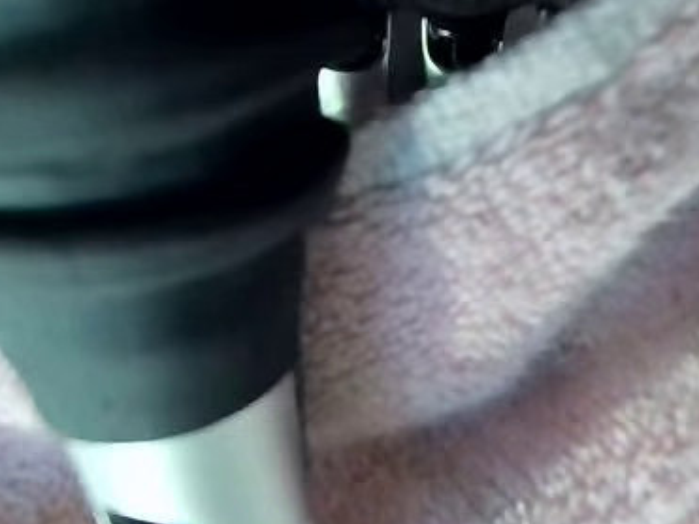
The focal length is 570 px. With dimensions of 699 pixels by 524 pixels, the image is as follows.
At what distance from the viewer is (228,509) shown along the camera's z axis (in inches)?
2.92

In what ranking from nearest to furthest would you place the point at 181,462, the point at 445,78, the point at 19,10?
the point at 19,10 < the point at 181,462 < the point at 445,78

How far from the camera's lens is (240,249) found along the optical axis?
70mm

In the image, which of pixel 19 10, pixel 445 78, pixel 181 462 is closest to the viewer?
pixel 19 10

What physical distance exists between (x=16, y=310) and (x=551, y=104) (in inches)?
3.35

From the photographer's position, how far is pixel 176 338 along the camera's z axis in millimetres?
67

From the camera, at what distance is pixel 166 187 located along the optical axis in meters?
0.070

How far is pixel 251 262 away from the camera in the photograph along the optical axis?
2.85 inches

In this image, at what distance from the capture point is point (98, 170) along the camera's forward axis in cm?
6.4

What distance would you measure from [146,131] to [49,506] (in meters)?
0.073

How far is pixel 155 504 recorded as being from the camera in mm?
72

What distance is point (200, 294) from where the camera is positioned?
69 millimetres

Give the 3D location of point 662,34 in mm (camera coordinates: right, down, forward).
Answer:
(57, -42, 96)

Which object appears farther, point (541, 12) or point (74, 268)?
point (541, 12)

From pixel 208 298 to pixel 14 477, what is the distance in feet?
0.204

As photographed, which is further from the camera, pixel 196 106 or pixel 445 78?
pixel 445 78

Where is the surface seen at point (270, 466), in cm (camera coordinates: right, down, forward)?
(-1.0, 2.5, 7.4)

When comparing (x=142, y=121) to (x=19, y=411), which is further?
(x=19, y=411)

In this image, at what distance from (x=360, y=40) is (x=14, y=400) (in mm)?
81

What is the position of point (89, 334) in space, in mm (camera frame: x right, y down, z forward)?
(-26, 7, 62)

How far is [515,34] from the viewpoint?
9.0 centimetres

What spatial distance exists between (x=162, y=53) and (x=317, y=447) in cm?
6.7

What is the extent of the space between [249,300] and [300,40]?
32 mm
